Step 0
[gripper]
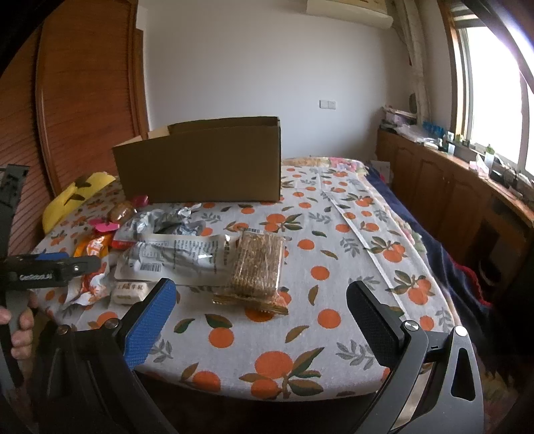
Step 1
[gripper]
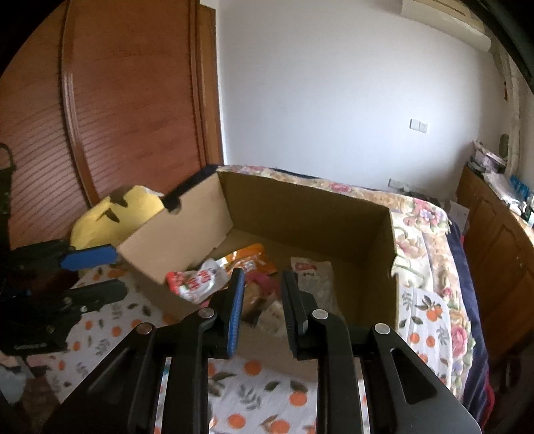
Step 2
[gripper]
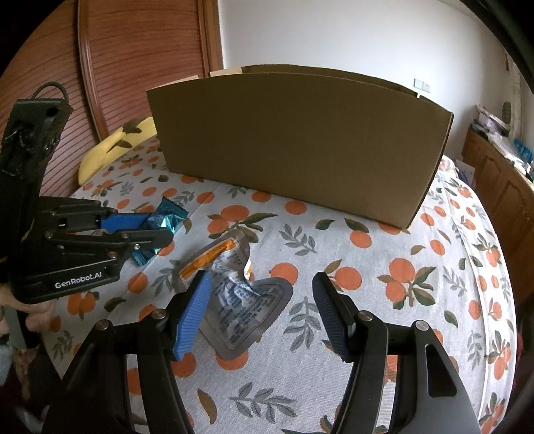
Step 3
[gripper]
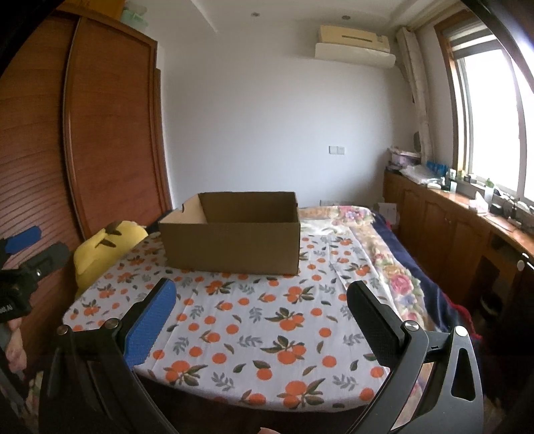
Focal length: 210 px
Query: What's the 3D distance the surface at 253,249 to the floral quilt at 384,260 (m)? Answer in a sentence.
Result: It comes to 0.76 m.
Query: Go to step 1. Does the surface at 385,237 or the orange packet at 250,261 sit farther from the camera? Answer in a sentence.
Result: That's the orange packet at 250,261.
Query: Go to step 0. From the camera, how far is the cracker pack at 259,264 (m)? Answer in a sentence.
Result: It's about 0.19 m away.
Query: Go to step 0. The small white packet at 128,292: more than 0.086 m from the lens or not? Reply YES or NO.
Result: YES
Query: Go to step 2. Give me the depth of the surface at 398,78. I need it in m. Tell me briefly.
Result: Depth: 1.15 m.
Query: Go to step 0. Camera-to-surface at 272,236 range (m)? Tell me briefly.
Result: 0.22 m or so.
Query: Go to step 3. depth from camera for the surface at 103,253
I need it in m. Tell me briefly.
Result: Roughly 0.62 m.
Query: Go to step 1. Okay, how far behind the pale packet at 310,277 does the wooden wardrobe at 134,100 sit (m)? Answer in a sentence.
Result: The wooden wardrobe at 134,100 is farther by 0.32 m.
